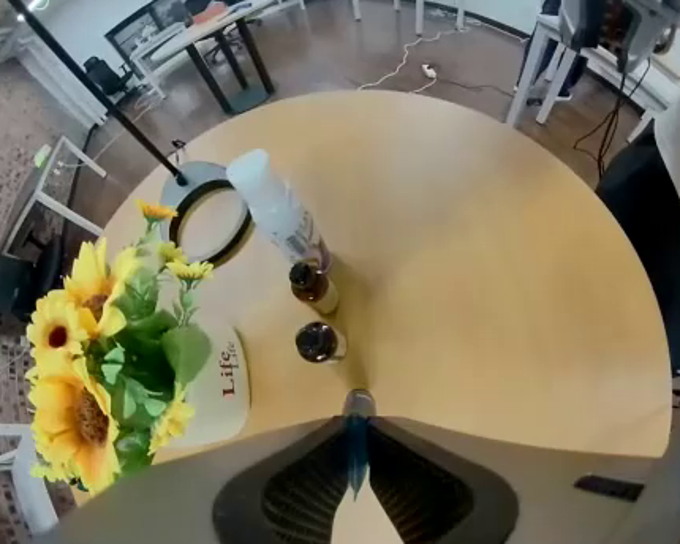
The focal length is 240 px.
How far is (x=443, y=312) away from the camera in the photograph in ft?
0.70

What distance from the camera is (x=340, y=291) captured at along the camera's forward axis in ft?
0.79

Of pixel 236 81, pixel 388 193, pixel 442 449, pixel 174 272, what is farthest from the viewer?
pixel 236 81

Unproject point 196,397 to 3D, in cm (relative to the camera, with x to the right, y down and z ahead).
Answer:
(-11.1, 9.4, 15.4)

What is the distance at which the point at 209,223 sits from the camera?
312mm

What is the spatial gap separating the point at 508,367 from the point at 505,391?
0.074ft

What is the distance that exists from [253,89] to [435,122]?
240.4 cm

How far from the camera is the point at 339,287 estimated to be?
0.24 m

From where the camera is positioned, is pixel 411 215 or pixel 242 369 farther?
pixel 411 215

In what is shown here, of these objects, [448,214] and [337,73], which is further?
[337,73]

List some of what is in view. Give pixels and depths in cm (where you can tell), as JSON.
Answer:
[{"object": "upright white bottle", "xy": [275, 212], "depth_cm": 15.3}, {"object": "slim dark bottle", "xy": [353, 416]}]

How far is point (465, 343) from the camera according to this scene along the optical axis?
19.9 centimetres

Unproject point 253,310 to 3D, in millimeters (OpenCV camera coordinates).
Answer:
(-94, 41, 251)

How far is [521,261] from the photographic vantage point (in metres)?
0.22

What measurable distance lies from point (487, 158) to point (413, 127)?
114mm

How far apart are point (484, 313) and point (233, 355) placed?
0.806ft

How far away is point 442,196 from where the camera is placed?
26.1 centimetres

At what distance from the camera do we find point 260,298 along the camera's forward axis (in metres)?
0.26
